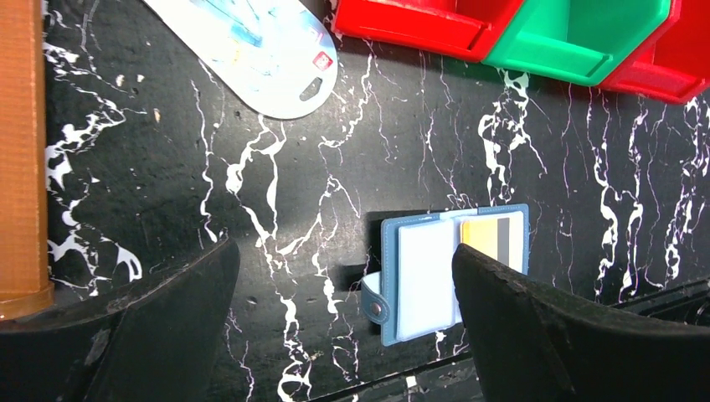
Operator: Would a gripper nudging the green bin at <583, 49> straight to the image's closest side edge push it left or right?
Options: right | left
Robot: right
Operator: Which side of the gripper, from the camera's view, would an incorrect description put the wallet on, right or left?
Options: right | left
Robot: left
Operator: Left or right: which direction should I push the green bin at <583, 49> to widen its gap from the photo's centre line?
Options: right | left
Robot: right
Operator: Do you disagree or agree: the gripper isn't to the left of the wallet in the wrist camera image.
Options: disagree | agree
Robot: disagree
